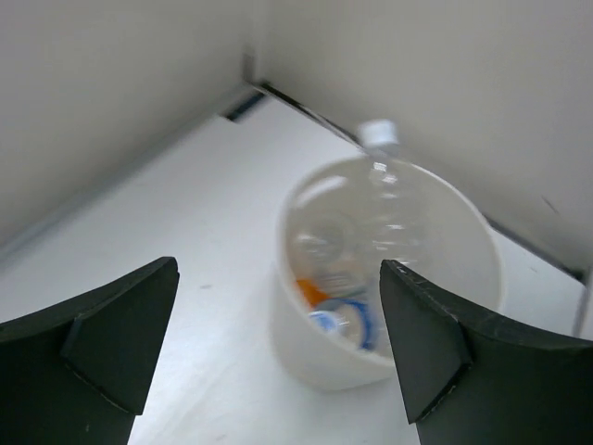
> Taking depth into account, what's the distance between point (267, 261) and point (480, 404) in metres?
Best guess: 0.475 meters.
> Can you estimate how far point (537, 341) is from point (464, 267) in metres?
Around 0.299 meters, point to point.
> depth of point (464, 267)
I need it in metres.
Depth: 0.339 meters.
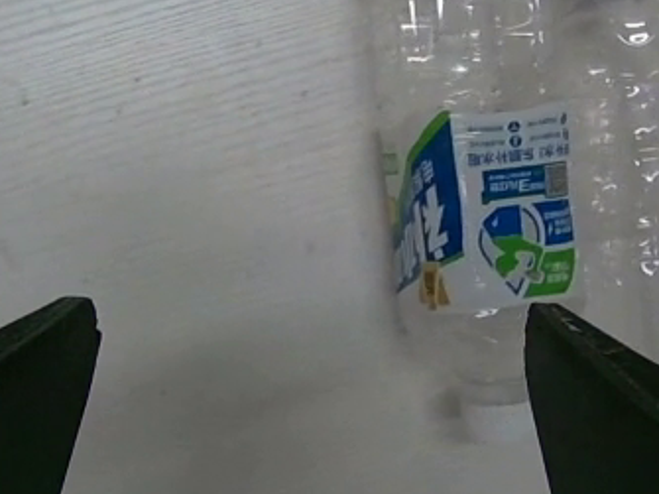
> Taking depth into account, what's the distance between point (44, 268) and point (368, 191) in metres?
Best guess: 0.133 meters.
> Can you estimate how far point (435, 207) is from point (67, 491) in metres?
Around 0.184 meters, point to point.
> depth of point (207, 237)
I need it in metres.
Depth: 0.312 meters.
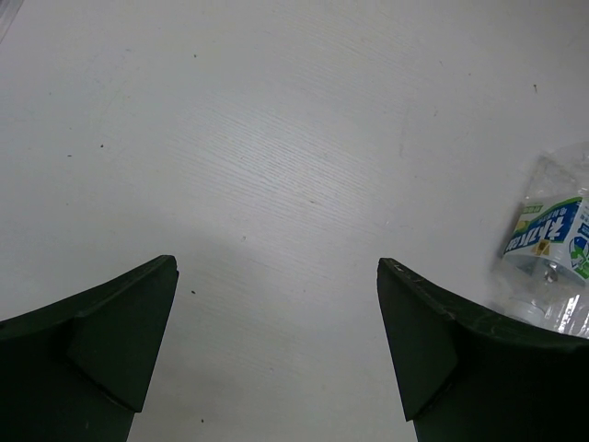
> Taking depth into account, what's the distance between point (148, 420) and point (480, 159) in metres?
Best guess: 0.419 meters.
> Can you estimate how far point (506, 65) is from point (352, 157) in metres?
Around 0.222 meters, point to point.
> depth of point (454, 299)
I need it in metres.
Depth: 0.097 meters.
